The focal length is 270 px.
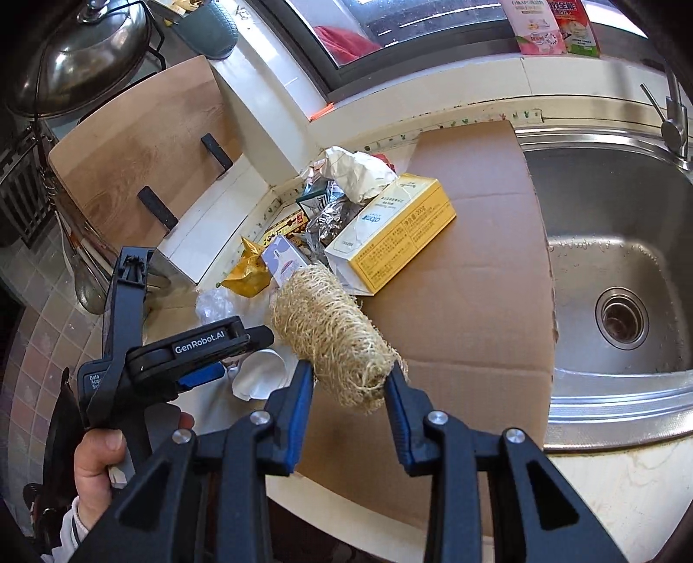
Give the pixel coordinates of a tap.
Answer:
(673, 121)

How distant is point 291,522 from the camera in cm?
13.7

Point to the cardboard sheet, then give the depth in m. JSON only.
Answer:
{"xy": [468, 269], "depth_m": 0.188}

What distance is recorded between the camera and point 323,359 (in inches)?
4.42

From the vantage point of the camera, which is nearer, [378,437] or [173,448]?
[173,448]

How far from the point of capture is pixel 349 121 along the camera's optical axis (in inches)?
17.17

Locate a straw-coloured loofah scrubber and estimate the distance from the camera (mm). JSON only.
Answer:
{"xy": [333, 328], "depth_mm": 115}

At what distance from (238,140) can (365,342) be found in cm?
48.5

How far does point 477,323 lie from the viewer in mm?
158

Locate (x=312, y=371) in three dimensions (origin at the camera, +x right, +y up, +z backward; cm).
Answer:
(-1.6, -3.2, -11.2)

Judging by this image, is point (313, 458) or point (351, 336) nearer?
point (351, 336)

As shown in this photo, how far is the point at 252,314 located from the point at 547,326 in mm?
311

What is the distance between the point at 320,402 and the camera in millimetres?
184

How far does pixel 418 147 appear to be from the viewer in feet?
1.197

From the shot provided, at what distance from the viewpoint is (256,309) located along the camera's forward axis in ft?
1.059

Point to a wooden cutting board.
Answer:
[138, 147]

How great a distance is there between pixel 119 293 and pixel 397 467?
20.8cm

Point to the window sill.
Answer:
[578, 78]

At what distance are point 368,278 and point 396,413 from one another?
139 mm

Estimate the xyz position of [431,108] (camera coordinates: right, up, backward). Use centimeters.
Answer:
(14.8, 33.3, -36.0)

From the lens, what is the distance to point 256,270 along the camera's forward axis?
1.033 ft

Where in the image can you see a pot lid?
[82,47]

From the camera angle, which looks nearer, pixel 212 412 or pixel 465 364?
pixel 465 364
